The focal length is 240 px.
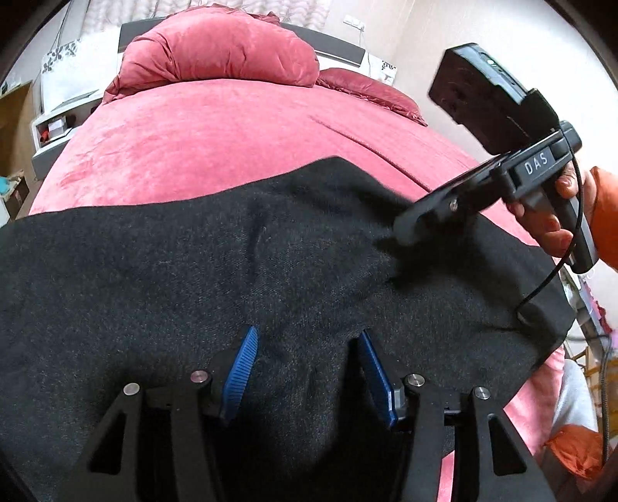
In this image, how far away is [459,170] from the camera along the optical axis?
0.543 m

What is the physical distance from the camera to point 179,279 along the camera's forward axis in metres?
0.117

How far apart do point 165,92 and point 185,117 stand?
31.4cm

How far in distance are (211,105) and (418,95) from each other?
227.6 cm

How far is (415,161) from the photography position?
1.325ft

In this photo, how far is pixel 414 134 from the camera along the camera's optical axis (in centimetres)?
65.8

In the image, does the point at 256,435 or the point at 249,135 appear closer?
the point at 256,435

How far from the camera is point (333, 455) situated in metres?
0.083

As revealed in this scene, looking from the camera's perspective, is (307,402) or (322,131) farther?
(322,131)

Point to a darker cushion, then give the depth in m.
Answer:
(370, 92), 1.028 m

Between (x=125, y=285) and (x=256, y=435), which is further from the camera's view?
(x=125, y=285)

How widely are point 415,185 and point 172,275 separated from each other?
32.7 centimetres

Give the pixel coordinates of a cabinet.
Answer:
(58, 116)

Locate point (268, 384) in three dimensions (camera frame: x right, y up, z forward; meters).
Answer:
(-0.017, -0.054, 0.100)

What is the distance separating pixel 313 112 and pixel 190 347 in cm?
52.2

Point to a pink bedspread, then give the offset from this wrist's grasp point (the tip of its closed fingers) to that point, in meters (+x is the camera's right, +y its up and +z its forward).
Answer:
(231, 131), offset (-0.103, 0.226, 0.150)

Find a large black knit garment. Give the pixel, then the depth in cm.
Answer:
(216,278), 12.4 cm

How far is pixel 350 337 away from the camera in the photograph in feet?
0.399

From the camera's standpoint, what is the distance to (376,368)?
8.5 cm

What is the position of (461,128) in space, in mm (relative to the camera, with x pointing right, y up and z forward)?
(1359, 1230, 1478)

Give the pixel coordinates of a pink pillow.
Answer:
[219,50]

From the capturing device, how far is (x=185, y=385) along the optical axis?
0.224 feet
